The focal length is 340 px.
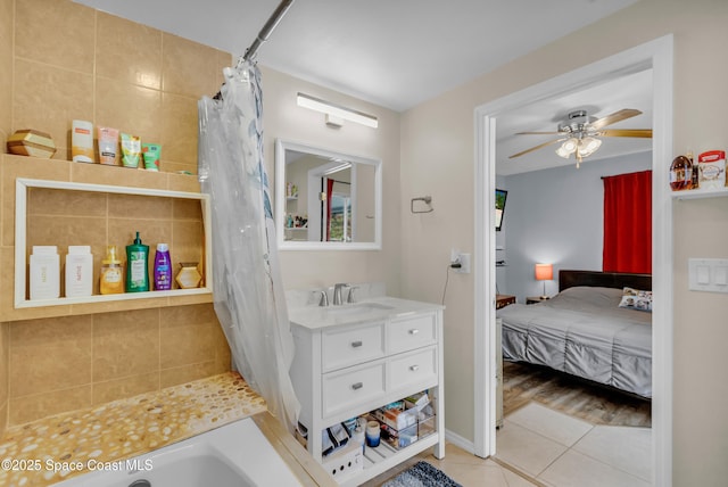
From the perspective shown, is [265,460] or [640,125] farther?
[640,125]

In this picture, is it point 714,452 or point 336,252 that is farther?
point 336,252

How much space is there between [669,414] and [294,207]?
78.9 inches

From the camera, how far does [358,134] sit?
2332 mm

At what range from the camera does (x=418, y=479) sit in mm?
1812

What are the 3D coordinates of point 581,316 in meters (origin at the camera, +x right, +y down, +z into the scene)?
(2.12, 0.71, 3.26)

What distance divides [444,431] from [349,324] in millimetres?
1067

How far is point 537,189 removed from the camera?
4969 millimetres

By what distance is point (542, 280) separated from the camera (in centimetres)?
484

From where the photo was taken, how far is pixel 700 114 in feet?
4.20

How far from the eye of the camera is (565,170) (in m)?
4.71

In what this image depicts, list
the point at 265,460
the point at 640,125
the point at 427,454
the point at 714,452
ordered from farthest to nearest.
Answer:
1. the point at 640,125
2. the point at 427,454
3. the point at 714,452
4. the point at 265,460

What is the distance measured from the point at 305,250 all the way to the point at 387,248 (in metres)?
0.68

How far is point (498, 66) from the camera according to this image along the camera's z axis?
1948 millimetres

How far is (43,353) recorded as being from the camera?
128 cm

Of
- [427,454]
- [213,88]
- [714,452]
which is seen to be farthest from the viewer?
[427,454]

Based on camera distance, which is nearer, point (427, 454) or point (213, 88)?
point (213, 88)

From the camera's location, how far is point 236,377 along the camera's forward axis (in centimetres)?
163

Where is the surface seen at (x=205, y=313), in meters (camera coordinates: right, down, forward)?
(-0.77, 0.34, 1.64)

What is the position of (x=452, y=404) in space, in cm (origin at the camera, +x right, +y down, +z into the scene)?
(58, 106, 221)

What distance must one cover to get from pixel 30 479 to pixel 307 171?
1.71m

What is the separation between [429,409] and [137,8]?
2.50 m

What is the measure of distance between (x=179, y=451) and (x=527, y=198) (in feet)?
17.2
